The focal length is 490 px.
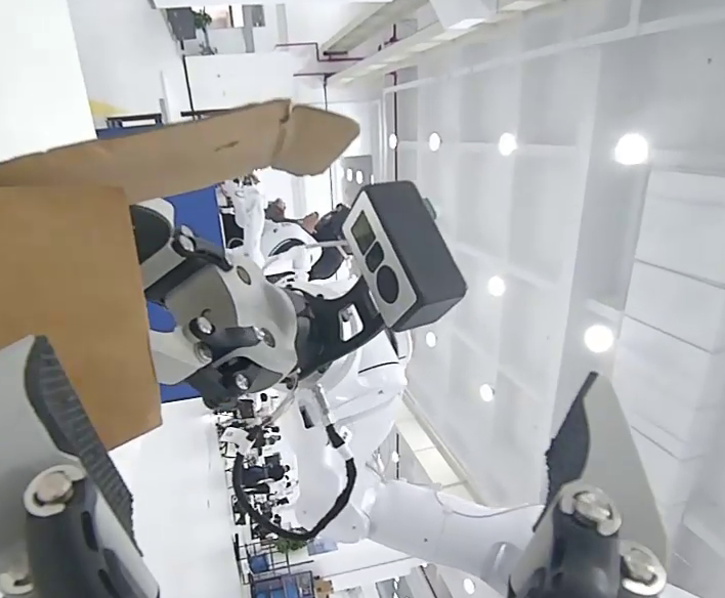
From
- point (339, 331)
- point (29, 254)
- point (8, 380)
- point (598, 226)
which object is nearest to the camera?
point (8, 380)

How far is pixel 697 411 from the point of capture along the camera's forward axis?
187.06 inches

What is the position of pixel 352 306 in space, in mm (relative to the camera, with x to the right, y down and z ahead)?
(-6, 5, 305)

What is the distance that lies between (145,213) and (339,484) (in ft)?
0.67

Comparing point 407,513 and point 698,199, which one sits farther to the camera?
point 698,199

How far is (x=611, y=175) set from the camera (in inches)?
213.92

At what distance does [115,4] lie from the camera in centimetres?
422.2

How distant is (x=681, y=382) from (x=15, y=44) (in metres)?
5.71

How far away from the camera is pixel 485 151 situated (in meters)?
6.67

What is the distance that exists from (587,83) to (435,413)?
4969 millimetres

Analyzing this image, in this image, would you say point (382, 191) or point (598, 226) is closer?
point (382, 191)

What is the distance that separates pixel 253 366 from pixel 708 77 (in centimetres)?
568.4

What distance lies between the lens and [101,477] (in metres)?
0.08

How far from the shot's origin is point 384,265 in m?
0.23

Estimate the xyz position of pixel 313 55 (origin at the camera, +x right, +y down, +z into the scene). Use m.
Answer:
(-0.738, -3.640, 7.687)

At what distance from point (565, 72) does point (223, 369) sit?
6384mm

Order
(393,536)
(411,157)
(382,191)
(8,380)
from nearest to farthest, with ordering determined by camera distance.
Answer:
1. (8,380)
2. (382,191)
3. (393,536)
4. (411,157)

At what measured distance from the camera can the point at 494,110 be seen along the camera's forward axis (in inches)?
259.42

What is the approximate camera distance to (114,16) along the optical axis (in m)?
4.13

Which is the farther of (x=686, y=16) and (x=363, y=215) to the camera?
(x=686, y=16)

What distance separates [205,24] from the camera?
6816mm

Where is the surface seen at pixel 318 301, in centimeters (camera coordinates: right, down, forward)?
(-2.7, 0.2, 30.6)
